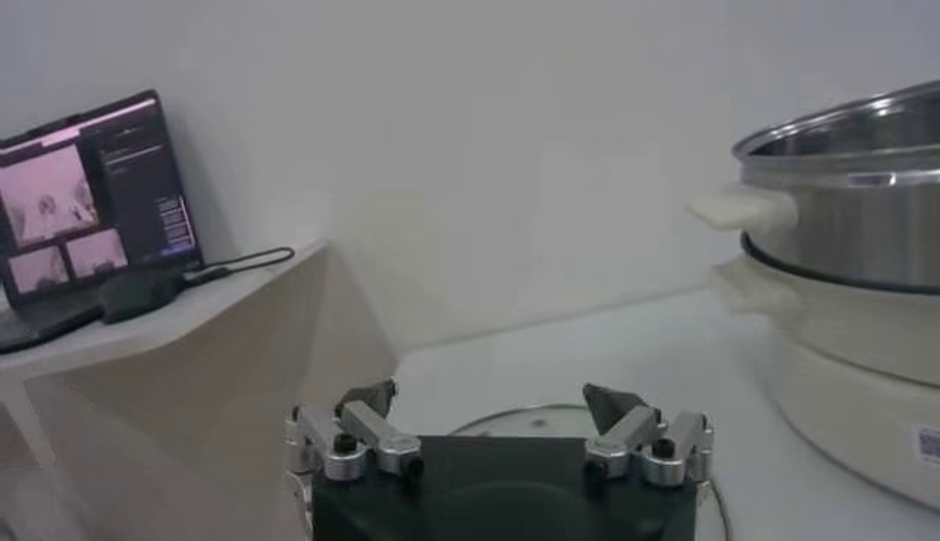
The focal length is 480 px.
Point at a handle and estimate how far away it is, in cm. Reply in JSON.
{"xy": [739, 209], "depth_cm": 30.6}
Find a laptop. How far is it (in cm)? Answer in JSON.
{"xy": [96, 222], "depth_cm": 71.3}
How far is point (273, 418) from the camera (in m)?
0.819
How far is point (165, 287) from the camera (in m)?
0.503
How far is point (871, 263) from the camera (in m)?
0.257
